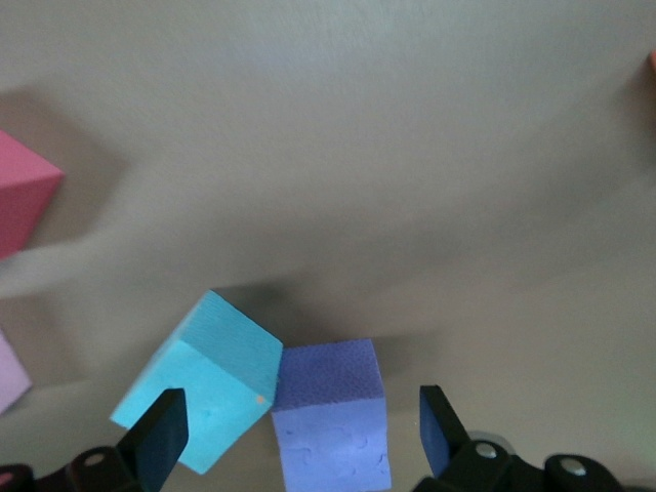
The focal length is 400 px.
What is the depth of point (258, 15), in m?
0.194
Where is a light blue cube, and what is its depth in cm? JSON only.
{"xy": [217, 356], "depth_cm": 19.4}
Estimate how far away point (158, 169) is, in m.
0.216
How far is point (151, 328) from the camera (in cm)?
24.6
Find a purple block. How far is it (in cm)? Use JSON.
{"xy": [329, 410], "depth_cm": 19.7}
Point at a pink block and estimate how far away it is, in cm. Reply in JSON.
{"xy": [31, 179], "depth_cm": 19.6}
